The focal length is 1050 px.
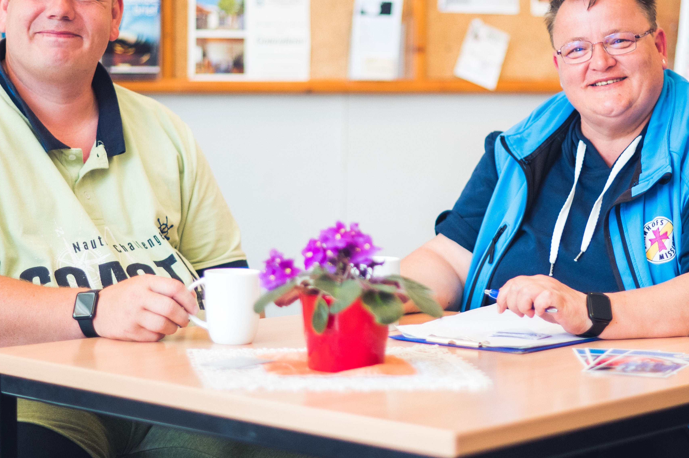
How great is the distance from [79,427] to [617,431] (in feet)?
2.82

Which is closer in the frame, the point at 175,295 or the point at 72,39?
the point at 175,295

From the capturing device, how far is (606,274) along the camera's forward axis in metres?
1.79

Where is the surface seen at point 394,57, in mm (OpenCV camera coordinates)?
(144, -498, 3036)

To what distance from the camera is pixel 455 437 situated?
945 millimetres

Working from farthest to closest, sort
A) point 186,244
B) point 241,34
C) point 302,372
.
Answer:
point 241,34 > point 186,244 > point 302,372

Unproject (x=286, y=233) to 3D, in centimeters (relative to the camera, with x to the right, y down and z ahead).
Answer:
(-17, 1, 307)

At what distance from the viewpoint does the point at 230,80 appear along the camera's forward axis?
2966mm

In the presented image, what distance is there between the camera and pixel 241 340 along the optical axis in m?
1.45

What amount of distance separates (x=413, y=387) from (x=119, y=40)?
1.99 m

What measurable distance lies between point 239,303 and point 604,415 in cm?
54

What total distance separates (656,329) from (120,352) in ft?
2.50

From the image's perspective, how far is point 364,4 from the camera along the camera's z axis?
3.01 metres

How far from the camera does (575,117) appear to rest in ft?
6.59

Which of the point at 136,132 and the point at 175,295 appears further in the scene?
the point at 136,132

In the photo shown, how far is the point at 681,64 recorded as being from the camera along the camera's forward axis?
10.4 ft

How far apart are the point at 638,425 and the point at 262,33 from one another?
2.07m

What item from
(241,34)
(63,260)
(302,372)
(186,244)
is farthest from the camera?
(241,34)

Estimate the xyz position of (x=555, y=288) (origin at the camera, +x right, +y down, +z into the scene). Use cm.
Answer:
(30, 9, 150)

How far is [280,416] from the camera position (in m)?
1.08

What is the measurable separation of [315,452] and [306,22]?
2.10 metres

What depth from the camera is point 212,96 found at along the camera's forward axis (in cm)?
298

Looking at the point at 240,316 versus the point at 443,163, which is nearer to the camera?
the point at 240,316
